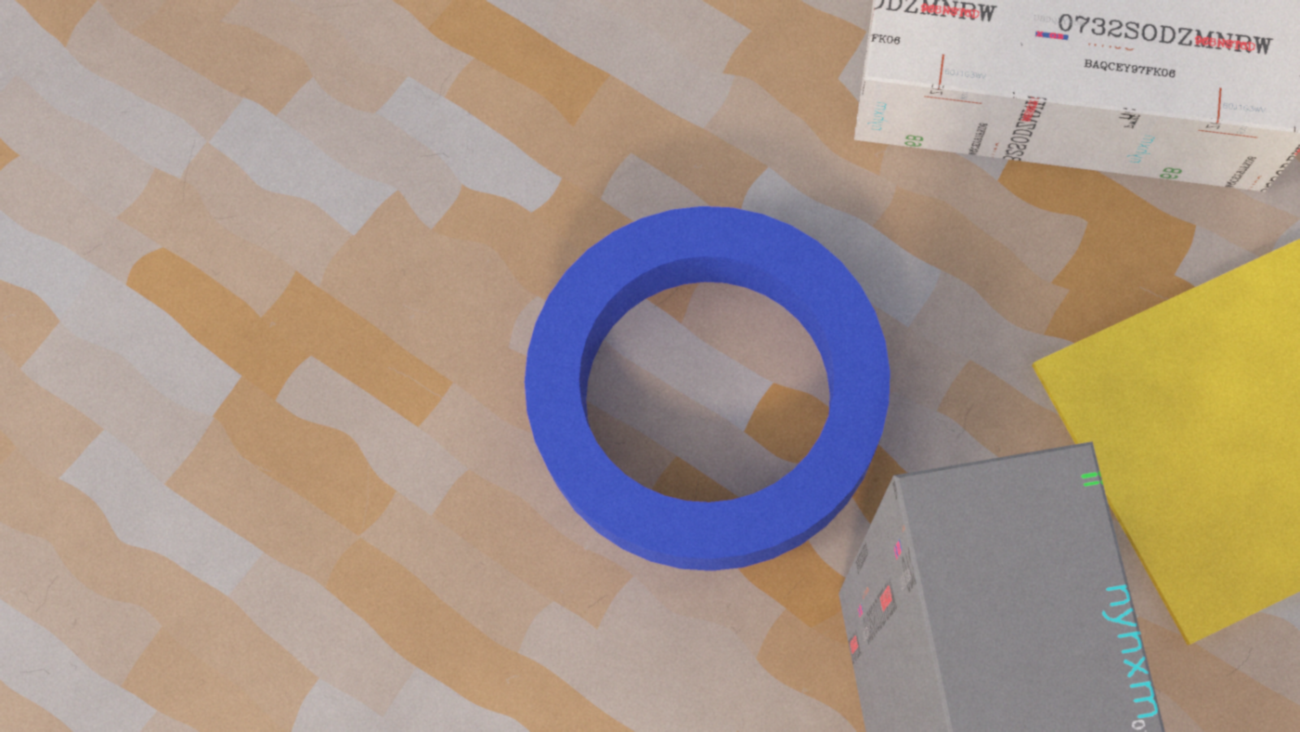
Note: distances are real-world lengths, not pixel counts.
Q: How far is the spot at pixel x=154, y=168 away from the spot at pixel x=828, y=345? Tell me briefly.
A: Approximately 232 millimeters.
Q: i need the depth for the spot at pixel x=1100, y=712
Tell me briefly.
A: 291 millimeters.
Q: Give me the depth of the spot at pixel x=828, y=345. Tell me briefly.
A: The depth is 467 millimeters.
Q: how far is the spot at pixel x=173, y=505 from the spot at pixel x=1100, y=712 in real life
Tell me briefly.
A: About 306 millimeters.
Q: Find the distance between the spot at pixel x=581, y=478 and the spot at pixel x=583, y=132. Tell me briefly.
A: Looks like 124 millimeters.
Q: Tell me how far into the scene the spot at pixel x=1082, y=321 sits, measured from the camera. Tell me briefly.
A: About 489 millimeters from the camera.
